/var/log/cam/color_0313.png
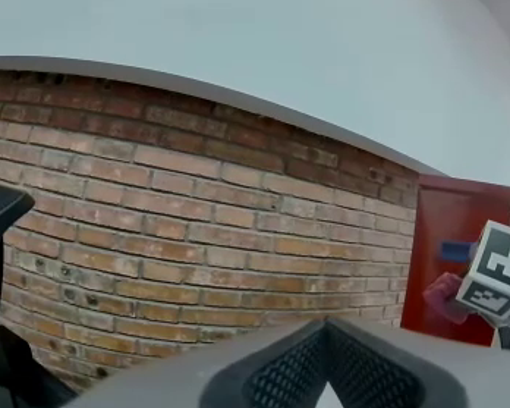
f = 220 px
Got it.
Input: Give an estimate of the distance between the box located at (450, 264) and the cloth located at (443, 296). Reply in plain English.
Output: The segment joining the box located at (450, 264) and the cloth located at (443, 296) has a length of 7.6cm.
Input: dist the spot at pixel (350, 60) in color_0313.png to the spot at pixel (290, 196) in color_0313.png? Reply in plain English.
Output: The segment joining the spot at pixel (350, 60) in color_0313.png and the spot at pixel (290, 196) in color_0313.png has a length of 44.4cm.
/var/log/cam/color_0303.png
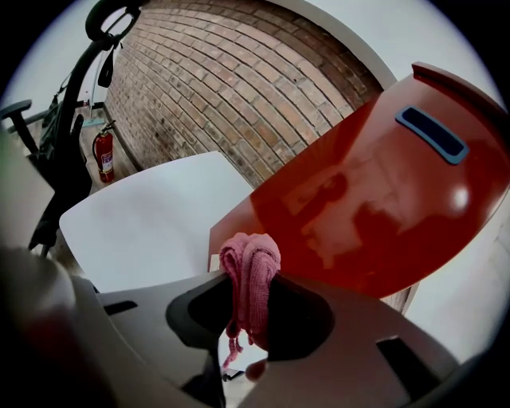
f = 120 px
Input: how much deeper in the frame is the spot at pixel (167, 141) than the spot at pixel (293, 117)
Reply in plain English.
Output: From the camera, the spot at pixel (167, 141) is more distant than the spot at pixel (293, 117) by 20.9cm.
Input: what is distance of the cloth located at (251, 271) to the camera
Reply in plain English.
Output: The scene depth at the cloth located at (251, 271) is 8.4cm.
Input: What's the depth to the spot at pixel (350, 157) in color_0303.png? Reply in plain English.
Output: The estimated depth of the spot at pixel (350, 157) in color_0303.png from the camera is 9.8cm.
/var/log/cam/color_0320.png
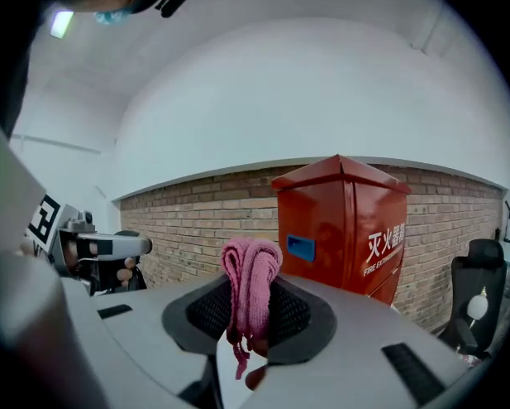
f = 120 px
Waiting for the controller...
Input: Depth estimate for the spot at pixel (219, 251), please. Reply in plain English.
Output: Relative to the camera, the spot at pixel (219, 251) sits at a depth of 72.1cm.
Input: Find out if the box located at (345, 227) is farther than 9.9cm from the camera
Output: yep
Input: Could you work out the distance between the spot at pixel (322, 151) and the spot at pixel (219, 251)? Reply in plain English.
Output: A string stretched from the spot at pixel (322, 151) to the spot at pixel (219, 251) would measure 75.2cm.
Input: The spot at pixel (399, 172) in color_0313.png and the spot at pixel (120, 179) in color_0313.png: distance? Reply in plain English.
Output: Going straight from the spot at pixel (399, 172) in color_0313.png to the spot at pixel (120, 179) in color_0313.png covers 92.0cm.
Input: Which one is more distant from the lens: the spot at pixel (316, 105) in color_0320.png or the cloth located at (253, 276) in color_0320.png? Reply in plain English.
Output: Looking at the spot at pixel (316, 105) in color_0320.png and the cloth located at (253, 276) in color_0320.png, the one further back is the spot at pixel (316, 105) in color_0320.png.
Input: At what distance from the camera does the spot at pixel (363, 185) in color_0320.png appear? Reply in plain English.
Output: The distance from the camera to the spot at pixel (363, 185) in color_0320.png is 14.1cm.
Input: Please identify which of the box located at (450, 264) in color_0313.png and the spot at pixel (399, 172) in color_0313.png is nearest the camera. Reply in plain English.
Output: Looking at the box located at (450, 264) in color_0313.png and the spot at pixel (399, 172) in color_0313.png, what sits nearer the lens is the box located at (450, 264) in color_0313.png.
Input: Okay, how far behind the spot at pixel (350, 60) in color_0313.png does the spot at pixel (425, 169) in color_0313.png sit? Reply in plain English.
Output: The depth of the spot at pixel (425, 169) in color_0313.png exceeds that of the spot at pixel (350, 60) in color_0313.png by 8.6cm.
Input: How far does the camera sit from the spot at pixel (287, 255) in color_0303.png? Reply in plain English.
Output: The spot at pixel (287, 255) in color_0303.png is at a depth of 11.7cm.
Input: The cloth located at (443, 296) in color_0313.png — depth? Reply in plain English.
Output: The estimated depth of the cloth located at (443, 296) in color_0313.png from the camera is 24.3cm.
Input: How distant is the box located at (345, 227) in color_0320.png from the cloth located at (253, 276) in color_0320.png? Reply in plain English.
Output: The Euclidean distance from the cloth located at (253, 276) in color_0320.png to the box located at (345, 227) in color_0320.png measures 13.1cm.
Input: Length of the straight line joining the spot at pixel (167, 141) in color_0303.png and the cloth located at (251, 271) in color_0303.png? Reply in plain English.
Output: The distance from the spot at pixel (167, 141) in color_0303.png to the cloth located at (251, 271) in color_0303.png is 85.1cm.
